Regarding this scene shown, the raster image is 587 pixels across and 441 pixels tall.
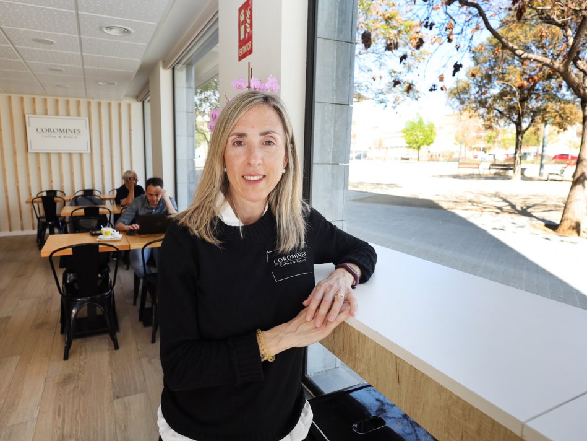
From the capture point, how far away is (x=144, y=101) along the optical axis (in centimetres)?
841

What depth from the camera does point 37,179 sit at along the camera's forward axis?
7.84 meters

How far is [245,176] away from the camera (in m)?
1.16

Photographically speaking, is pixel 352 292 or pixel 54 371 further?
pixel 54 371

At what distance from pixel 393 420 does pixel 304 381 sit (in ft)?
3.57

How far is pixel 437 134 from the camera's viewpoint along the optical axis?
1.76 m

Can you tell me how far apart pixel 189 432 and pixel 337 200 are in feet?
5.73

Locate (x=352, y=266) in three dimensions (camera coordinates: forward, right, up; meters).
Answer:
(1.34, 0.20, -0.16)

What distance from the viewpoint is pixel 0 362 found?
2.92 metres

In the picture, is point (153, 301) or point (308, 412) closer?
point (308, 412)

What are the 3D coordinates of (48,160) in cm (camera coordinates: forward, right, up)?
(789, -532, 131)

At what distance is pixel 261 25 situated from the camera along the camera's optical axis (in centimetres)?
242

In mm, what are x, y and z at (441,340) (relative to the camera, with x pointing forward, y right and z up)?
(967, 366, -299)

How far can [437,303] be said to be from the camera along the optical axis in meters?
1.21

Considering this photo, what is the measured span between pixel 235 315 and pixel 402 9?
5.67ft

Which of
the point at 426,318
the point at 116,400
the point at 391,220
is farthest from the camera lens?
the point at 116,400

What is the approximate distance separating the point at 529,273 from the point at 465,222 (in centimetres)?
32

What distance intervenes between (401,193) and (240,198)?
3.60 feet

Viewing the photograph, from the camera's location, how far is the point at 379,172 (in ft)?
7.24

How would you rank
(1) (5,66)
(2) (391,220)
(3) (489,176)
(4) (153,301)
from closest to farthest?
(3) (489,176), (2) (391,220), (4) (153,301), (1) (5,66)

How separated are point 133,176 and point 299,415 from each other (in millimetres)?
5865

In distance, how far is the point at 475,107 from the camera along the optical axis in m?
1.55

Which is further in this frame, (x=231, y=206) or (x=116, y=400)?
(x=116, y=400)
